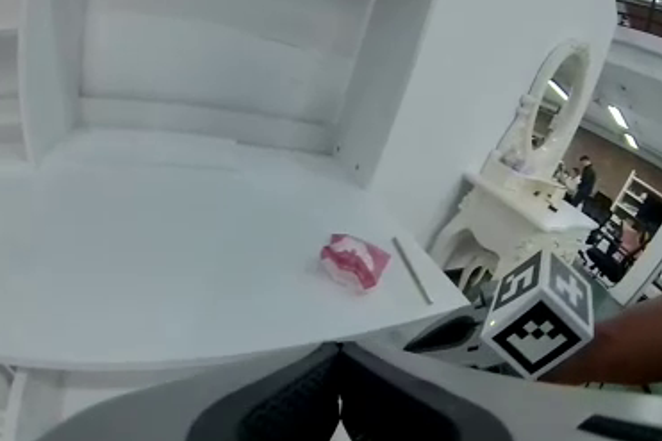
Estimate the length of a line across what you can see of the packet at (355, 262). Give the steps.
Actual span ≈ 8.7 cm
Edges: (323, 246), (380, 275)
Span in pixels = √((380 − 323)² + (275 − 246)²) = 64 px
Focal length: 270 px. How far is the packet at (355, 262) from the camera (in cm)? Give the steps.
Distance = focal length × actual span ÷ span in pixels = 270 × 8.7 ÷ 64 = 36.7 cm
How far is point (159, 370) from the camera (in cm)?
19.7
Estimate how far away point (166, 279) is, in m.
0.271
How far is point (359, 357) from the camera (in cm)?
9.3
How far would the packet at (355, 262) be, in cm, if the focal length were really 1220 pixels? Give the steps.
Distance = focal length × actual span ÷ span in pixels = 1220 × 8.7 ÷ 64 = 165.8 cm
